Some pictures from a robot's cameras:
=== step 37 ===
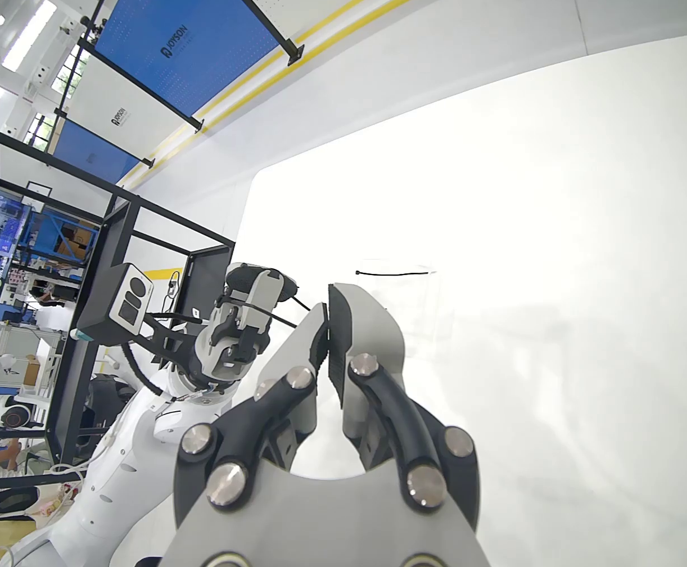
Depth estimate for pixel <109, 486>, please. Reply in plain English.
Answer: About 11.2 inches.
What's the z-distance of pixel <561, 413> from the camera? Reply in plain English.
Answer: Close to 9.3 inches.
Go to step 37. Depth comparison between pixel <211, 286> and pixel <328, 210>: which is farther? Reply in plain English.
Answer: Pixel <211, 286>, by depth.
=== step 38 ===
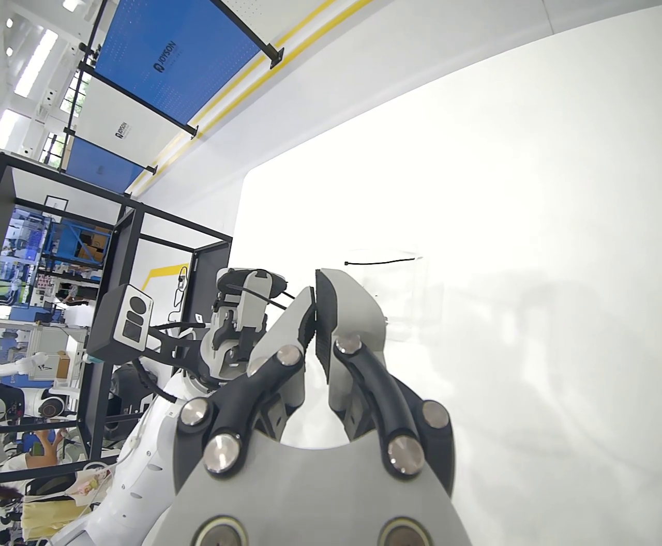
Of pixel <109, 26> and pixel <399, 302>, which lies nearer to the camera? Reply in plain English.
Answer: Pixel <399, 302> is nearer the lens.
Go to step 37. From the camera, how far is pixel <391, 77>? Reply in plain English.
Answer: Roughly 59.9 inches.
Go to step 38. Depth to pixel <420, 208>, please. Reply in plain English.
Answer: Maybe 13.3 inches.
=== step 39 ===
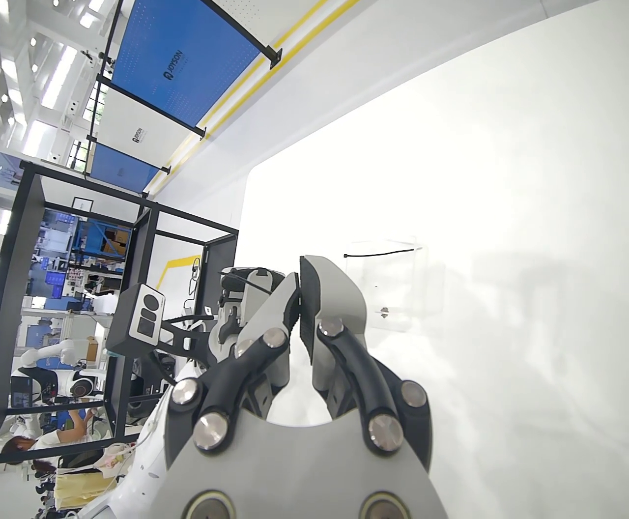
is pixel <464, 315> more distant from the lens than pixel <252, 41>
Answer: no
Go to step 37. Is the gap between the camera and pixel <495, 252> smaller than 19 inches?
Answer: yes
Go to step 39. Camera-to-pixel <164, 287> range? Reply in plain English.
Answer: The camera is 112.4 inches from pixel <164, 287>.
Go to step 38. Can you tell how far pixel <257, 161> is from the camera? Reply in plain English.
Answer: 77.1 inches.
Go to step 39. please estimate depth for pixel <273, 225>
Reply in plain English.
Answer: It's about 20.9 inches away.
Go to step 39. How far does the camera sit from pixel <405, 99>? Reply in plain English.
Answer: Roughly 14.7 inches from the viewpoint.
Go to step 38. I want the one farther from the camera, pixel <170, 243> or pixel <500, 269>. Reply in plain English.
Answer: That would be pixel <170, 243>.
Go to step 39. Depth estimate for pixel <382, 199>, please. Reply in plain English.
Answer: 14.2 inches, roughly.
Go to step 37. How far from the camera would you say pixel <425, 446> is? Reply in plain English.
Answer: It's about 2.5 inches away.
